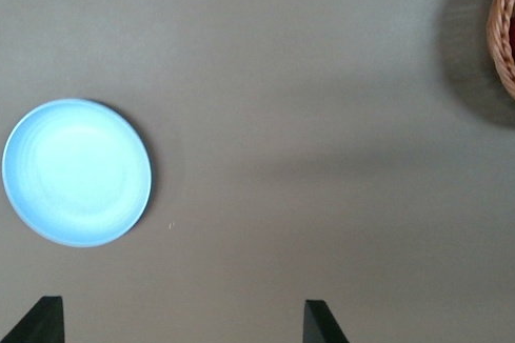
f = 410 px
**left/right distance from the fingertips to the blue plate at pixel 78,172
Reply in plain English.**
6.6 in left or so.

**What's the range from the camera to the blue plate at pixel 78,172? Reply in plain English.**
Its depth is about 21.8 in.

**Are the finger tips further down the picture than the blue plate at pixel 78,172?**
Yes.

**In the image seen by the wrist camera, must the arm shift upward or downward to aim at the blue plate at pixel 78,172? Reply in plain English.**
That's a move up.

